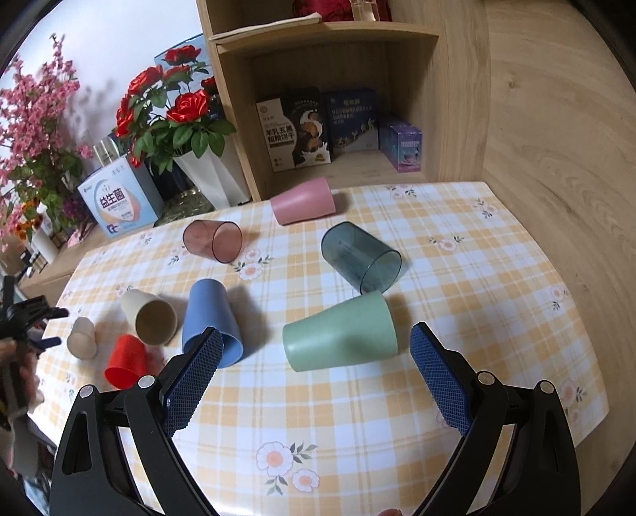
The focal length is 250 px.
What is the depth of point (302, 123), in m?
0.590
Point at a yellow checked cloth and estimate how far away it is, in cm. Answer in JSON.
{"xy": [361, 439], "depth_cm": 19.3}
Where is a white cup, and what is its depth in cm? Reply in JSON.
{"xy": [151, 316], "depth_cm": 31.2}
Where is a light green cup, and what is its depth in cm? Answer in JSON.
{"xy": [354, 332], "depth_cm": 21.5}
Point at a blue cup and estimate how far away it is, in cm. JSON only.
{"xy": [208, 309], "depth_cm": 25.9}
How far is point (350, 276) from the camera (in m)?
0.299
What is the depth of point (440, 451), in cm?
16.4
